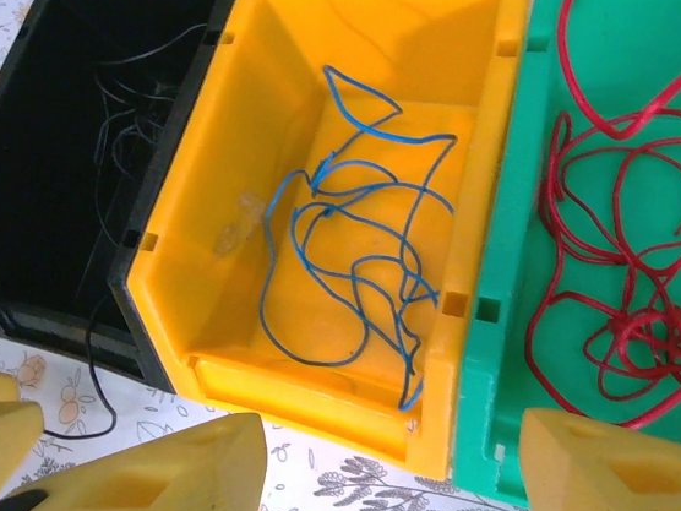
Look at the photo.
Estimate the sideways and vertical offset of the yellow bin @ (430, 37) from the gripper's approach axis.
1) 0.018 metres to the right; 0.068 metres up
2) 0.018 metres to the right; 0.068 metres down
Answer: 1
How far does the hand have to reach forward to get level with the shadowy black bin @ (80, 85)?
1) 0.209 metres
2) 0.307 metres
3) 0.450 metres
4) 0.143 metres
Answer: 1
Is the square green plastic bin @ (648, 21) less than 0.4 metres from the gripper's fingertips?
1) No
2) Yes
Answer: 2
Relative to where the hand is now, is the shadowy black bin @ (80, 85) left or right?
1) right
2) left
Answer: 2
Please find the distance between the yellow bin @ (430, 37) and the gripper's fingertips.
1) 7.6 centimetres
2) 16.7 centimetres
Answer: 2
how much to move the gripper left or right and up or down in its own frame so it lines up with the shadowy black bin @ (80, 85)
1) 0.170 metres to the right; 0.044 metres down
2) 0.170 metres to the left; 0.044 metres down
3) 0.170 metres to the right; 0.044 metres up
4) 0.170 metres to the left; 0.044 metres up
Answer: 4
